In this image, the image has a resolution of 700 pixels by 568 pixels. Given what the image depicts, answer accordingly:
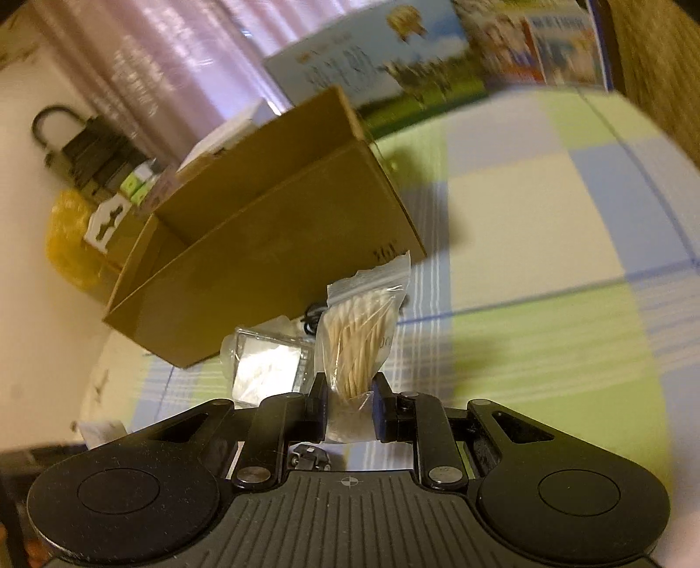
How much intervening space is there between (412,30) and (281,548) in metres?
0.49

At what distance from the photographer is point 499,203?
27.9 centimetres

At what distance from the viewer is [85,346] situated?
127.6 centimetres

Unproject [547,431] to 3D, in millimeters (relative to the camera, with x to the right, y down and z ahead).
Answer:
(50, 33, 68)

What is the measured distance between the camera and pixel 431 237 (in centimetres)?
29.9

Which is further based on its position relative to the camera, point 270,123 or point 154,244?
point 154,244

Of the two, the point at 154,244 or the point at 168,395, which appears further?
the point at 154,244

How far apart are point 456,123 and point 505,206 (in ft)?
0.66

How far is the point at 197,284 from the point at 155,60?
159.9 centimetres

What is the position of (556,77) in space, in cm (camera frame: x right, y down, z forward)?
(29.9, -32.6, 31.7)

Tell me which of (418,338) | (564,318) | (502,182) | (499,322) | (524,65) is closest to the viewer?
(564,318)

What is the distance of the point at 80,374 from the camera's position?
4.006ft

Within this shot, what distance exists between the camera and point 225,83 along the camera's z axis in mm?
1192

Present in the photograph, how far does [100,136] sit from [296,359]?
2.04 m

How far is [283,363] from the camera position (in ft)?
0.83

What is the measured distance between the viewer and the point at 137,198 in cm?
121.6

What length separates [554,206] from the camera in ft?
0.80

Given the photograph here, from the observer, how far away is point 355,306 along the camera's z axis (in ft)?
0.46

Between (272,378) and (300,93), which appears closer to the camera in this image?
(272,378)

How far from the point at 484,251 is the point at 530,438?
21.5cm

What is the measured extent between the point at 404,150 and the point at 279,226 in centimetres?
26.2

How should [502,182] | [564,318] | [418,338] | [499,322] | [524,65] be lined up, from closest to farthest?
1. [564,318]
2. [499,322]
3. [418,338]
4. [502,182]
5. [524,65]

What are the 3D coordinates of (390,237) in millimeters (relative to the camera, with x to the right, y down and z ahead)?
(33, -53, 261)
